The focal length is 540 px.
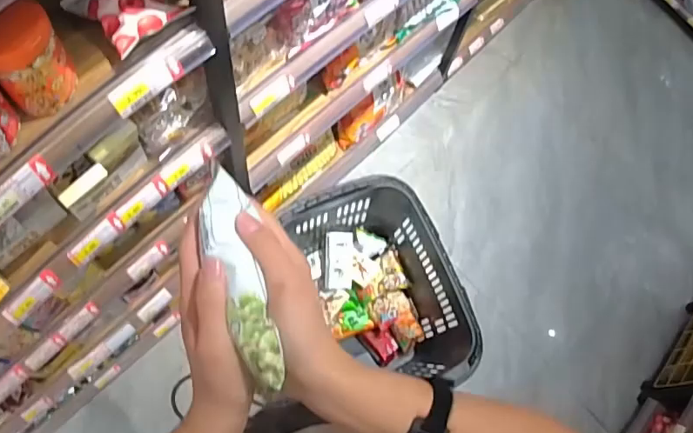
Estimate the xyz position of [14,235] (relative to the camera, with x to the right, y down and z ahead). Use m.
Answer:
(-0.499, 0.030, 0.702)

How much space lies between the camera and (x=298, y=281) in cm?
37.6

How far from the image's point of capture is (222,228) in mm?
382

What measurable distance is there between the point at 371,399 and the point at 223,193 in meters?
0.19

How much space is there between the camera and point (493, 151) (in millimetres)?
1888

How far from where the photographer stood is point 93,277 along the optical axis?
0.91 meters

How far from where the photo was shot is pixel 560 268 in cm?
175.5

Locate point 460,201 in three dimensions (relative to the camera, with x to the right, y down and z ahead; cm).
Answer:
(38.9, -5.0, 179.6)

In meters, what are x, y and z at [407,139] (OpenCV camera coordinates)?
(0.211, -0.259, 1.816)

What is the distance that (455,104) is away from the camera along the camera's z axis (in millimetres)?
1936

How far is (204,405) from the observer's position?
375 millimetres

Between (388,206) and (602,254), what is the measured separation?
0.96 metres

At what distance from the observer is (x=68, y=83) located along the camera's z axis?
52.6 cm

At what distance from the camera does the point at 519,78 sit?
2.01 m
